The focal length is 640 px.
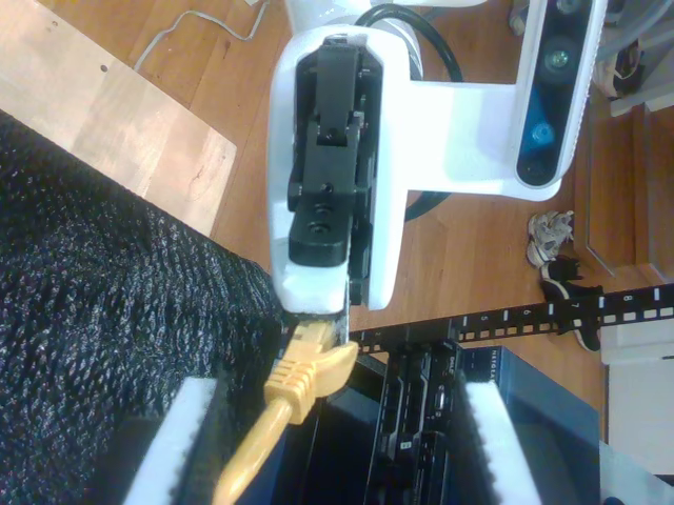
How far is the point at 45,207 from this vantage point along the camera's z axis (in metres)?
0.52

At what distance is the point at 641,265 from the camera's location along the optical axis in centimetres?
308.7

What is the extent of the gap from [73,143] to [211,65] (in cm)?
125.5

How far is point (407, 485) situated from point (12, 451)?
0.33m

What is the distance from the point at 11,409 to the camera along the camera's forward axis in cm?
48.0

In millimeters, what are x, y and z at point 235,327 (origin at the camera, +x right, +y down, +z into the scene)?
(-108, 77, 636)

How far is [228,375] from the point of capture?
625 millimetres

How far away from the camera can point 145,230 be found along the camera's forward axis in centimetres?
58.2

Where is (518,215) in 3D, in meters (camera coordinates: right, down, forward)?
(0.806, -0.163, 2.980)

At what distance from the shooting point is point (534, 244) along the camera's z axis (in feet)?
9.77

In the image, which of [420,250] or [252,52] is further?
[420,250]

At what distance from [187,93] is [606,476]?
55.72 inches

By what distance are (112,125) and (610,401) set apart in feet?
9.76

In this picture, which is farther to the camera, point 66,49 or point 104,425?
point 66,49

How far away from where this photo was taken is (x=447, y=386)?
60.4cm

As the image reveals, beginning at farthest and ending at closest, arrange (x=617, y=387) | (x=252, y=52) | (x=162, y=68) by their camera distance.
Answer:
(x=617, y=387), (x=252, y=52), (x=162, y=68)

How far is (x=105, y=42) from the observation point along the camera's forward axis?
1609 mm

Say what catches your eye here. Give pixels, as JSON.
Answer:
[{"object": "long thin yellow-orange network cable", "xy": [304, 378]}]
